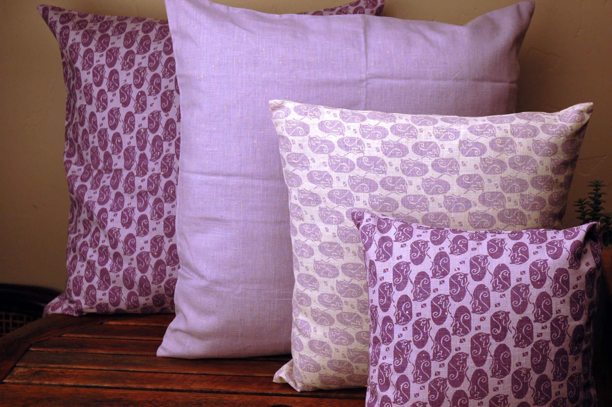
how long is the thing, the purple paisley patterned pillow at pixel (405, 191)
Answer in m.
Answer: approx. 0.510 m
